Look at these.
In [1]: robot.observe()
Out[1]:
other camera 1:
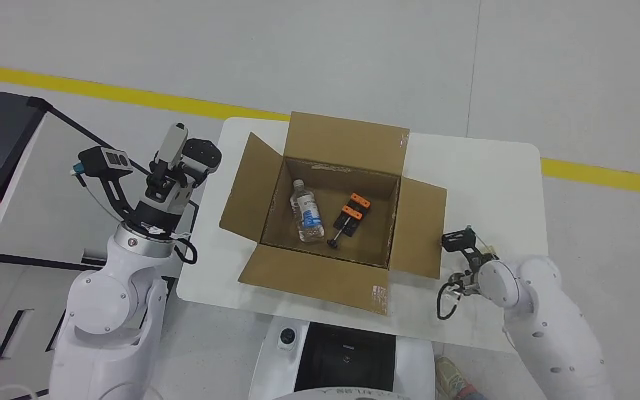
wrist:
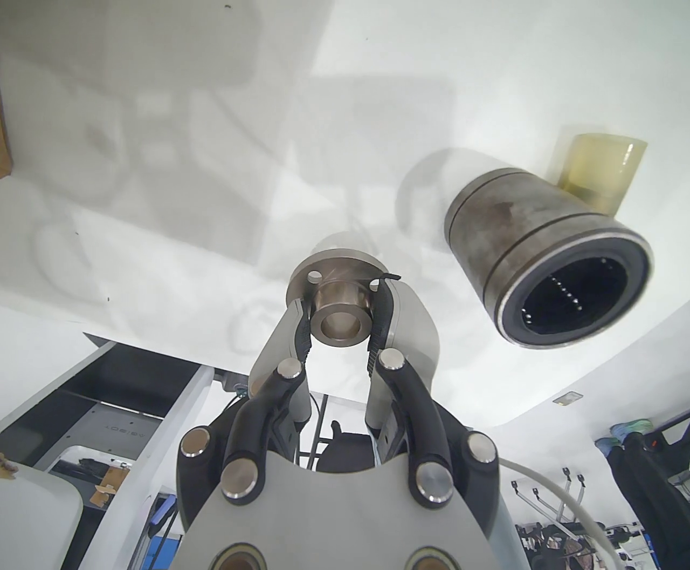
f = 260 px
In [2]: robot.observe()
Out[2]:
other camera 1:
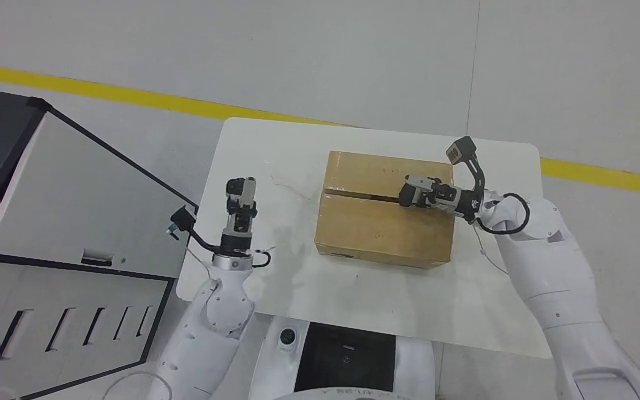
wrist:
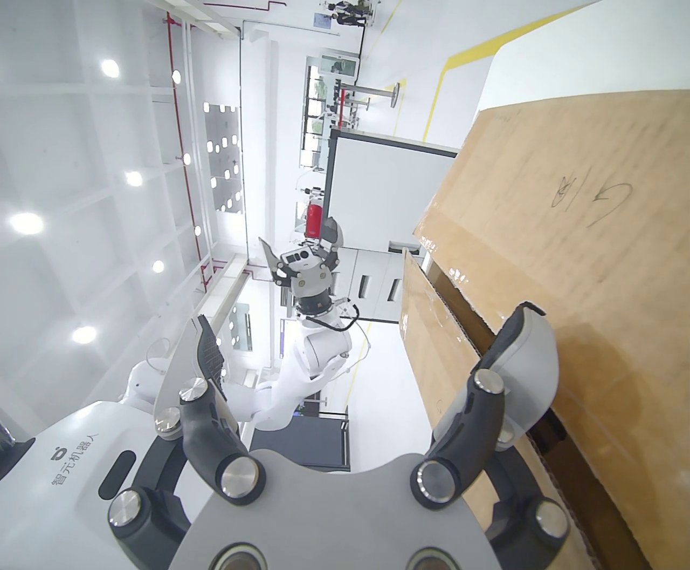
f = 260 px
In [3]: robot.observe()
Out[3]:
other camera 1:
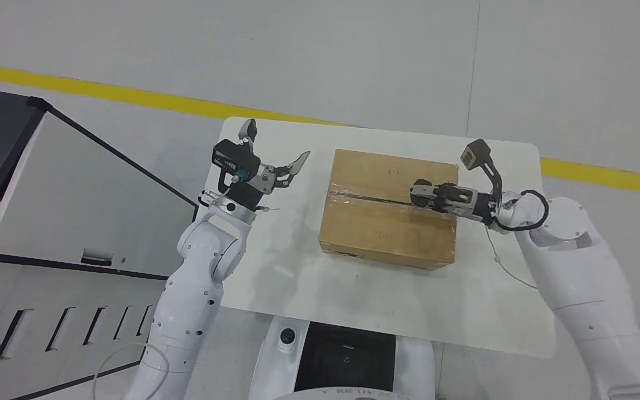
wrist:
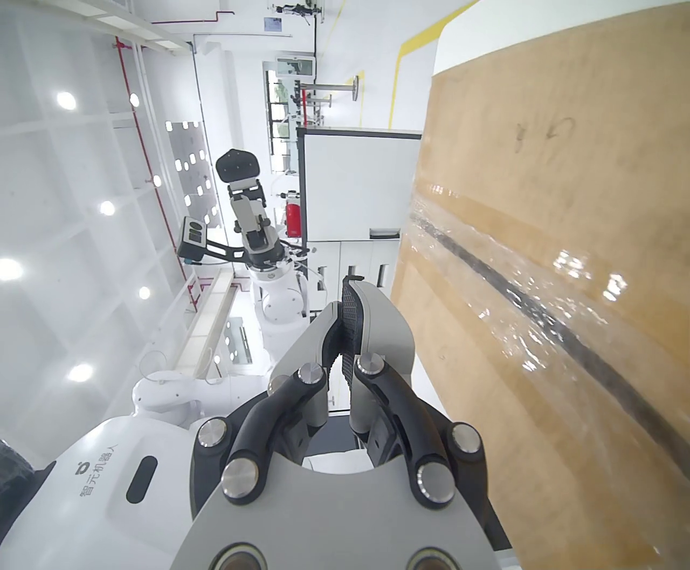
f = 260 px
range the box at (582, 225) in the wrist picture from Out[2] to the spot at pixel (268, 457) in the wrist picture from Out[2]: 6 in
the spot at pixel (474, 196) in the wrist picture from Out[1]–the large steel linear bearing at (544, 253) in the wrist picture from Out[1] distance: 2 in
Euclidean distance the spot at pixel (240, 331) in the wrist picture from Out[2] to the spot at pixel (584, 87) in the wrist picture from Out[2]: 247 in
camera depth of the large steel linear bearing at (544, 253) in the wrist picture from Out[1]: 3 in
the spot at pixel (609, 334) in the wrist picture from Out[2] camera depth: 3 in
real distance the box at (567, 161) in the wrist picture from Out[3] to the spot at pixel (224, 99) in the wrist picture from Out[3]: 241 in
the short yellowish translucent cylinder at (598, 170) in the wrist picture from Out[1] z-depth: 4 in
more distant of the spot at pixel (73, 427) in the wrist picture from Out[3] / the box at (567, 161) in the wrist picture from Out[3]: The spot at pixel (73, 427) in the wrist picture from Out[3]
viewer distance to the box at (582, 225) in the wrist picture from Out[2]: 5 in
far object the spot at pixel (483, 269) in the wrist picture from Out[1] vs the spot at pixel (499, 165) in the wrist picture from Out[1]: The spot at pixel (499, 165) in the wrist picture from Out[1]
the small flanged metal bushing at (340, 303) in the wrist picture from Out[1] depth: 5 in
